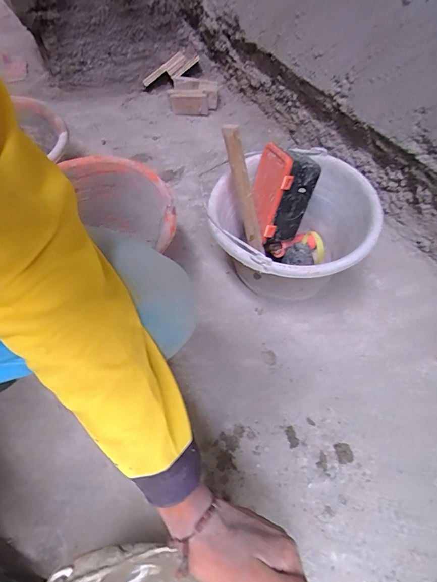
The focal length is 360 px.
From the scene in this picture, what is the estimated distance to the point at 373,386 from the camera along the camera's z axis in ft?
1.802

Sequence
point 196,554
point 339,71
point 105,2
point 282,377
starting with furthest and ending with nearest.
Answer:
point 105,2 → point 339,71 → point 282,377 → point 196,554

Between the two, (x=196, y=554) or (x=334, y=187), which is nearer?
(x=196, y=554)

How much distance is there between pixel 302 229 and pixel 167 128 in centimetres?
44.7

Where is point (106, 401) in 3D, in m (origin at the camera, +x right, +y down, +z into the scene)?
(-0.079, 0.078, 0.255)

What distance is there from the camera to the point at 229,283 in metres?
0.645

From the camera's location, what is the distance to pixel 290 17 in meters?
0.638

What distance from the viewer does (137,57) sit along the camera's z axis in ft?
3.030

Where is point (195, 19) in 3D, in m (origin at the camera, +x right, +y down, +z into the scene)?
(-0.057, -0.662, 0.880)

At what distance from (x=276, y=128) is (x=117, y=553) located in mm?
846

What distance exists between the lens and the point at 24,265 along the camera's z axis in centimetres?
23.0

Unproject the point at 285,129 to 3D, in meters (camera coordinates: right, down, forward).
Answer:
(0.155, -0.370, 0.828)

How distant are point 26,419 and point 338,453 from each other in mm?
447

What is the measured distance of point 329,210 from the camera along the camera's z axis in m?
0.620

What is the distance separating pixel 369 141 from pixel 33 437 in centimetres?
74.0

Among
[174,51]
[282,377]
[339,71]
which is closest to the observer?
[282,377]

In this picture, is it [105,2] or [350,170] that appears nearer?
[350,170]

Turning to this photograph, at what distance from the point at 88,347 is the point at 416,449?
48.1 centimetres

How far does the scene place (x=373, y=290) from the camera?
643 mm

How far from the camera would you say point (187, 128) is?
2.918ft

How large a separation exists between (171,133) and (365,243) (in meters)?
0.584

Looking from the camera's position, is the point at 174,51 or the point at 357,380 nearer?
the point at 357,380

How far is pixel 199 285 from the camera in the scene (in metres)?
0.653
